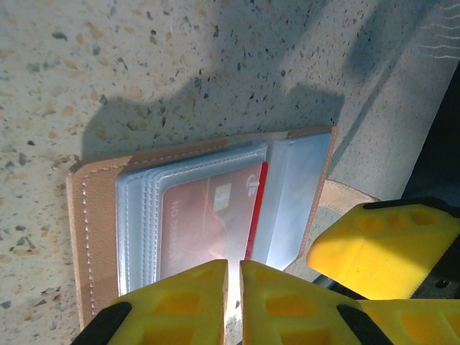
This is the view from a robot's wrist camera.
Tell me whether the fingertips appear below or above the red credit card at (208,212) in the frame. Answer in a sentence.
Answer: In the frame, the fingertips are below the red credit card at (208,212).
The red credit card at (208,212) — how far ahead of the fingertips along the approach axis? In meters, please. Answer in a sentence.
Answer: Depth-wise, along the approach, the red credit card at (208,212) lies in front of the fingers by 0.020 meters.
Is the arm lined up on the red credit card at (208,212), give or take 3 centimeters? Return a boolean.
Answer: true
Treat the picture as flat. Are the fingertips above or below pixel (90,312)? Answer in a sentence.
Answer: In the picture, the fingertips are above pixel (90,312).
